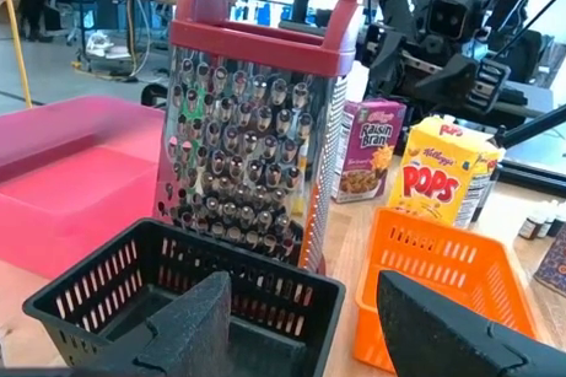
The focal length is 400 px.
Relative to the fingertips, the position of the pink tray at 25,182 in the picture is higher.
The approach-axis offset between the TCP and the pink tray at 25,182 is 30.7 centimetres.
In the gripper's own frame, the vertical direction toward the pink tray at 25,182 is down.
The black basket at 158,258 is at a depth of 29.8 centimetres.
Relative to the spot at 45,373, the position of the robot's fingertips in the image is higher.
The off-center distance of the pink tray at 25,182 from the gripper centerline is 26.5 centimetres left.
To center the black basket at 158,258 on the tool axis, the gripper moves 9.0 centimetres left and 7.6 centimetres down.
